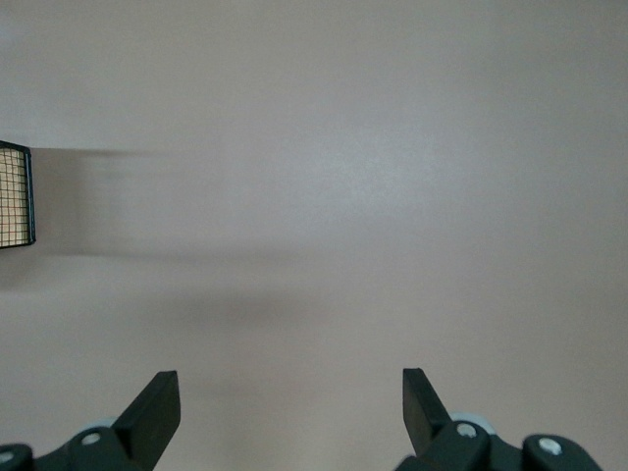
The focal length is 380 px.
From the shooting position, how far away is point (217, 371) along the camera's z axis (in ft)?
2.096

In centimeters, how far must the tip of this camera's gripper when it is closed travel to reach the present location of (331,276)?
46.5

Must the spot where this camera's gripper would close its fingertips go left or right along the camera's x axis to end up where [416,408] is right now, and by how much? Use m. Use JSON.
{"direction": "right", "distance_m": 0.044}

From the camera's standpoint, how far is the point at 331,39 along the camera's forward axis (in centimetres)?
59.9

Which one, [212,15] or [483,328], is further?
[483,328]

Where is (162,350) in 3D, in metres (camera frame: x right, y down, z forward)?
(-0.259, 0.191, 0.636)

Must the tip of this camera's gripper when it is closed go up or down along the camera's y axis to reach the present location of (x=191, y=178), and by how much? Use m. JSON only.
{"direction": "up", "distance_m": 0.155}

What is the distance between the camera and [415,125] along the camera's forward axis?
2.003 ft

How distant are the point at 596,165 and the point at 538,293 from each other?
0.757 ft

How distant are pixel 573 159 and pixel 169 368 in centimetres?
75.6

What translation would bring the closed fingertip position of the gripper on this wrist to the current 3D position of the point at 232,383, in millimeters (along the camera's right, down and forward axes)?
(-132, 188, 477)

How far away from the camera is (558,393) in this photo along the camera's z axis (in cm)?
64.7

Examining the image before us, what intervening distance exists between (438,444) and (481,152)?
0.598 m

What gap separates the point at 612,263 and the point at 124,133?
32.82 inches

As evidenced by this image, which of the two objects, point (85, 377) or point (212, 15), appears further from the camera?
point (85, 377)

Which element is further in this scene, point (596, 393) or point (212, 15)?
point (596, 393)

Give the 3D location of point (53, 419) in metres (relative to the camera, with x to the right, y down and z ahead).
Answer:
(-0.449, 0.312, 0.643)

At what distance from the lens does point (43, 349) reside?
2.079 feet

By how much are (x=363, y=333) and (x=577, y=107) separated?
50.7cm

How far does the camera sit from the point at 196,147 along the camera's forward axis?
0.610 metres

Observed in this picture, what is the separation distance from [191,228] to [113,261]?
14.3 centimetres

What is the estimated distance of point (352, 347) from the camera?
2.091 ft

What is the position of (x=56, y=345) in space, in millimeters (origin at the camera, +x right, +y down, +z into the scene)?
(-438, 183, 633)

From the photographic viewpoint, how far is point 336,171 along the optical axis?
24.21 inches

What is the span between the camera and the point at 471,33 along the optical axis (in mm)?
600
